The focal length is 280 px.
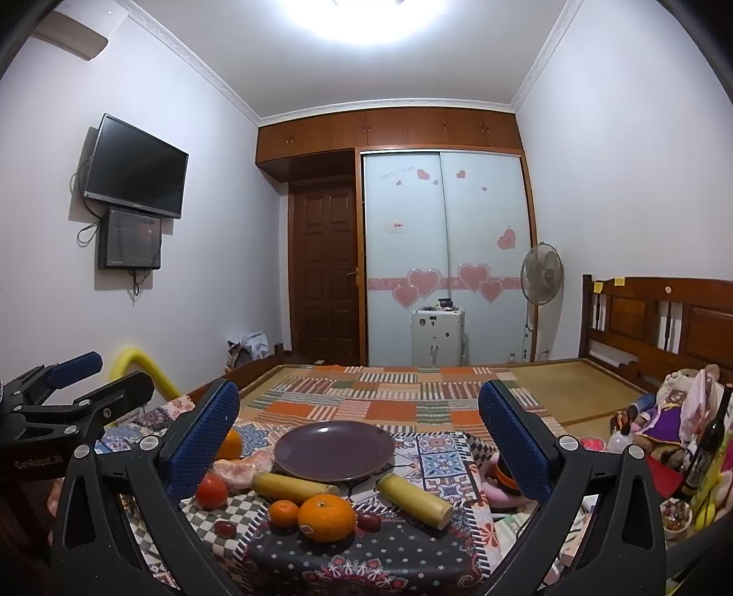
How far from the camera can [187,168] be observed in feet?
4.903

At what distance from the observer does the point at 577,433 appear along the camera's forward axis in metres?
0.628

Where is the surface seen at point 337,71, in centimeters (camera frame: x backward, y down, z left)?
(-171.5, -187.6, 16.3)

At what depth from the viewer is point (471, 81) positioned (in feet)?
5.625

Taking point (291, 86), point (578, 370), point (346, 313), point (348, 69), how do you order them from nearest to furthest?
point (578, 370), point (348, 69), point (291, 86), point (346, 313)

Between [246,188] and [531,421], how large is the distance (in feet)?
8.907

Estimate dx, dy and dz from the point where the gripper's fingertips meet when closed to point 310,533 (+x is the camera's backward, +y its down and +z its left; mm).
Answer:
(-88, 198, 50)

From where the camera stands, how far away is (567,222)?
1504 mm

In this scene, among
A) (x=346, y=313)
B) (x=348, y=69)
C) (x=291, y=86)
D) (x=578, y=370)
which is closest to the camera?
(x=578, y=370)

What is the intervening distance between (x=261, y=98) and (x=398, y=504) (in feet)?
9.420

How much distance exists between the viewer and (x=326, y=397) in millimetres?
1142

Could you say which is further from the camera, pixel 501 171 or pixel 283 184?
pixel 283 184

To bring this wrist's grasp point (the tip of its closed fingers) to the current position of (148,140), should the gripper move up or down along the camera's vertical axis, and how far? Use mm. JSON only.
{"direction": "up", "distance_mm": 926}

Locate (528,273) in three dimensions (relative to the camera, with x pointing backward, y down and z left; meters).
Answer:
(-1.617, -0.200, -1.123)

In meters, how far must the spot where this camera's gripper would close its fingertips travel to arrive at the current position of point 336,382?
1.247

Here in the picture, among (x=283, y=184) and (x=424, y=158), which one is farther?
(x=283, y=184)

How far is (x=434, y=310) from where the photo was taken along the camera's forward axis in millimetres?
1958

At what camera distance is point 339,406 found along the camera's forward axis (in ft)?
3.457

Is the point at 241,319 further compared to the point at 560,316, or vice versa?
the point at 241,319

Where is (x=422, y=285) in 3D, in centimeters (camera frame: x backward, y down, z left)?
(-229.4, -15.6, -52.7)

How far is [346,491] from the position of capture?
1.075 ft

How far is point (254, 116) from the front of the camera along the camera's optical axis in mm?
2203

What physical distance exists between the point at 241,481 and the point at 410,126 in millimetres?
2687

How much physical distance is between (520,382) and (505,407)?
131.8 cm

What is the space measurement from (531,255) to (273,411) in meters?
1.768

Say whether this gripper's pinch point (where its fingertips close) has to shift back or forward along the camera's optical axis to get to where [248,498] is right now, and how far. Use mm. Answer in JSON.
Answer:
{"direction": "forward", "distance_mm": 167}

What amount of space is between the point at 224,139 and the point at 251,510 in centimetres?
246.3
